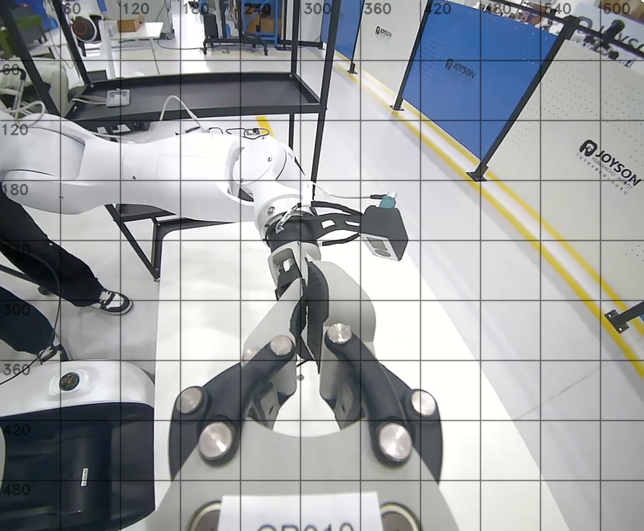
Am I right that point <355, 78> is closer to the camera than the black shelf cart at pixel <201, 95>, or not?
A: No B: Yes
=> A
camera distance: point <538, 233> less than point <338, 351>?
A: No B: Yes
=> A
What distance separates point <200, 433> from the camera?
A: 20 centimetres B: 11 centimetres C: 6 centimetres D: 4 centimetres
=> C
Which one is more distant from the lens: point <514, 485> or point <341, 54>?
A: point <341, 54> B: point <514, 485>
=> A
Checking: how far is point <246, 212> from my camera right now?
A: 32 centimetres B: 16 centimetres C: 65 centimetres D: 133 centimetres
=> A
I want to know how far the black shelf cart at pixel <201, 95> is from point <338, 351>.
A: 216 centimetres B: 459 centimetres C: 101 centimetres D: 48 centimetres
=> C
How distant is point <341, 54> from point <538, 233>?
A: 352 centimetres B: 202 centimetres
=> A
